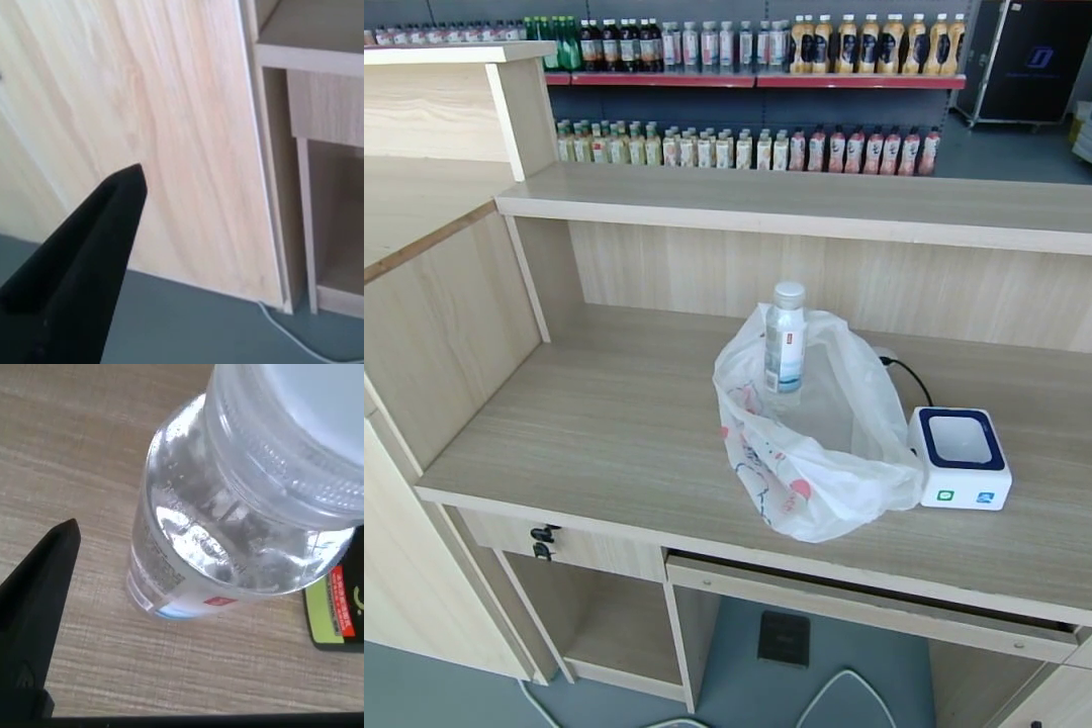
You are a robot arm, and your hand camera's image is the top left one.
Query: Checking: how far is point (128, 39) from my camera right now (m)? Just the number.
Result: 0.578
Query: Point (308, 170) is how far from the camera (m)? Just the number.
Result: 0.655
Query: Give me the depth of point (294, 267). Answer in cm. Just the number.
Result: 87.2
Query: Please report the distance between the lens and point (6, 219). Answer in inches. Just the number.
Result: 44.1
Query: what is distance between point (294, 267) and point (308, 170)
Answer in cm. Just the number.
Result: 28.7
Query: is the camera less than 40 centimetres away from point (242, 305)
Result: No
